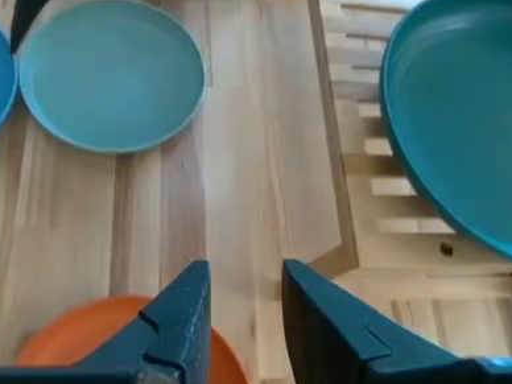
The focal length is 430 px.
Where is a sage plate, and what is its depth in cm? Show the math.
Pixel: (111, 73)
Endpoints: (19, 75), (205, 75)
Size in the image = 205 - 19 = 186 px
Physical size ≈ 18.8 cm
Depth = focal length * physical size / size in the image = 430 * 18.8 / 186 = 43.5 cm
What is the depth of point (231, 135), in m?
0.45
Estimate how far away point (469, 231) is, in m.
0.22
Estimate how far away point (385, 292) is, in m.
0.41
